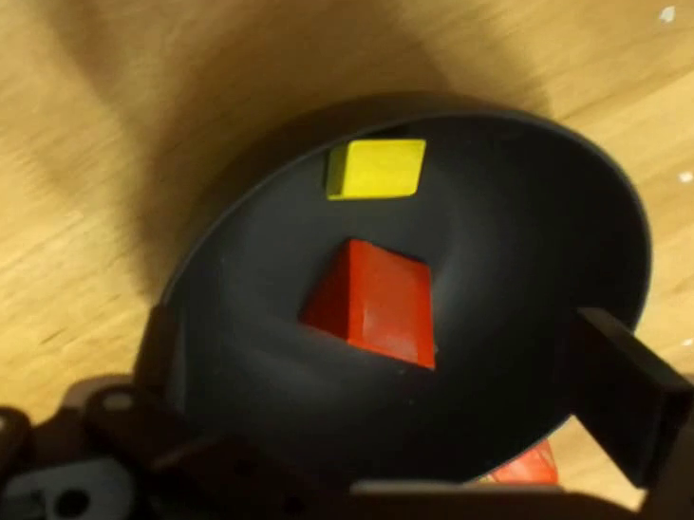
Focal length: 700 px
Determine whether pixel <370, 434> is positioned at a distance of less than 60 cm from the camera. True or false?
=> true
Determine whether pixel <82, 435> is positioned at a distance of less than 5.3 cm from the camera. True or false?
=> false
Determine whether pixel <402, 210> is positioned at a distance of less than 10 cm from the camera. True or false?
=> false
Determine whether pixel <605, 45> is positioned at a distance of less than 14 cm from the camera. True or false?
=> false
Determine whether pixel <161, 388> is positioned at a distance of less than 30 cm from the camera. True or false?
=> true
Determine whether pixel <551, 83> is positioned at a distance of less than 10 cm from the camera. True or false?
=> false
